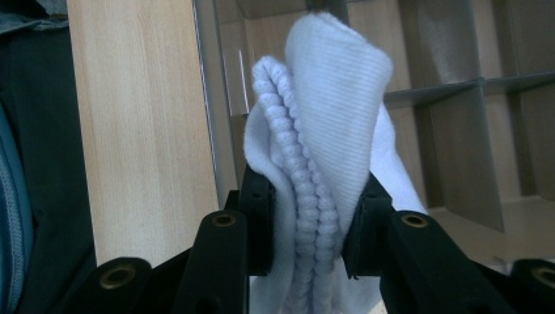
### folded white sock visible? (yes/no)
Yes.

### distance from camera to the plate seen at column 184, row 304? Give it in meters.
I don't see a plate.

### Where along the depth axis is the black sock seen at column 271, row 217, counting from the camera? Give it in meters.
The camera can't see the black sock from here.

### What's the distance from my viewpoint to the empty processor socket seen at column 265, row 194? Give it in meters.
There isn't an empty processor socket in this view.

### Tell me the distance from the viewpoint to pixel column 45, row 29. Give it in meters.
I'd estimate 0.281 meters.

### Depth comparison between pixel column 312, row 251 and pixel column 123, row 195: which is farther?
Pixel column 123, row 195 sits farther back.

